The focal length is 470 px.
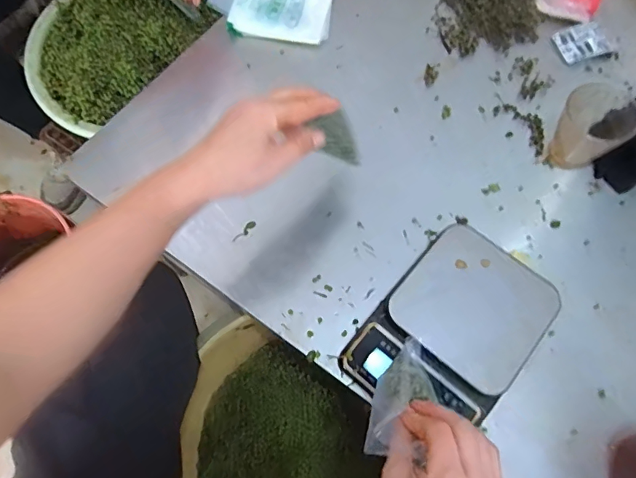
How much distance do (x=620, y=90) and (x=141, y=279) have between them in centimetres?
67.8

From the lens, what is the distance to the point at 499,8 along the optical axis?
71.3 centimetres

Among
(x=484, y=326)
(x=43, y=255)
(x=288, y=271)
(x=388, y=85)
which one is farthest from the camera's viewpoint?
(x=388, y=85)

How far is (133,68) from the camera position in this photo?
2.467 feet

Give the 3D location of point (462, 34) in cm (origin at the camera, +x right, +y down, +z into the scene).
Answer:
(21.6, -30.5, 70.9)

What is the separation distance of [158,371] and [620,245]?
0.590 metres

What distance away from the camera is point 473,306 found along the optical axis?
508 mm

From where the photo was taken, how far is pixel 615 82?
2.206 feet

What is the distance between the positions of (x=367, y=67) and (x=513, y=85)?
0.693 feet

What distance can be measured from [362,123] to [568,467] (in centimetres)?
47.2

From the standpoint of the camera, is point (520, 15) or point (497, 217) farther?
point (520, 15)

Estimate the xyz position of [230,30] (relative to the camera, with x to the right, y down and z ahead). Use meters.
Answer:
(-0.127, -0.304, 0.692)

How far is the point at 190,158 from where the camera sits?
0.386 meters

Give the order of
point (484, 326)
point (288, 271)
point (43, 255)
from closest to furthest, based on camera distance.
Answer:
1. point (43, 255)
2. point (484, 326)
3. point (288, 271)

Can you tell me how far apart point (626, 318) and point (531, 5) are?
47.8cm

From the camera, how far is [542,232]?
23.43 inches

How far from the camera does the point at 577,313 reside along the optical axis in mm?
554

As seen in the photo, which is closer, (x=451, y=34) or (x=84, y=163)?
(x=84, y=163)

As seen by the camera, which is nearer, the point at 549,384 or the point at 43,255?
the point at 43,255

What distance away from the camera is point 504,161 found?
634 millimetres

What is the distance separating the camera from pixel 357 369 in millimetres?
510

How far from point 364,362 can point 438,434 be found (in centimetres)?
16.6

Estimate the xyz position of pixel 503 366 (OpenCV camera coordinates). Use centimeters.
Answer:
(18.7, 12.8, 47.7)
